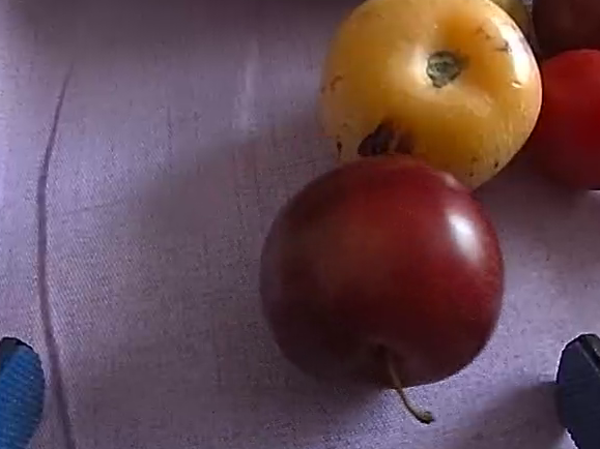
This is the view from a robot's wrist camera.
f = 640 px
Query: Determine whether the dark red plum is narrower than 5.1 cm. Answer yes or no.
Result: Yes.
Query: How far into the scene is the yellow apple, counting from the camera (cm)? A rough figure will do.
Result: 12 cm, roughly.
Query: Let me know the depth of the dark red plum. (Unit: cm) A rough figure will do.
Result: Depth: 9 cm.
